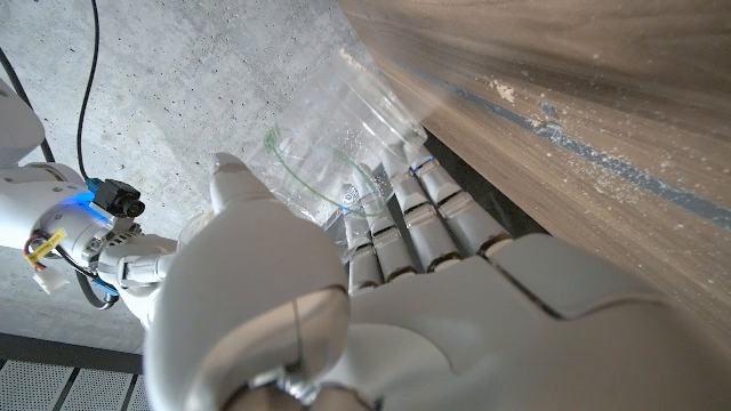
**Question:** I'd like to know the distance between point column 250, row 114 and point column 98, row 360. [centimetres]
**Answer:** 117.6 cm

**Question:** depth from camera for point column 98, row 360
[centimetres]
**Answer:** 106.2 cm

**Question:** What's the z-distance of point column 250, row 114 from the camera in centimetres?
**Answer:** 75.0 cm

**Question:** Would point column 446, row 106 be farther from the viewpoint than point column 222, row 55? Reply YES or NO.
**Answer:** NO

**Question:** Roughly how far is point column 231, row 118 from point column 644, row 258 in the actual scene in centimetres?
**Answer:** 86.8 cm

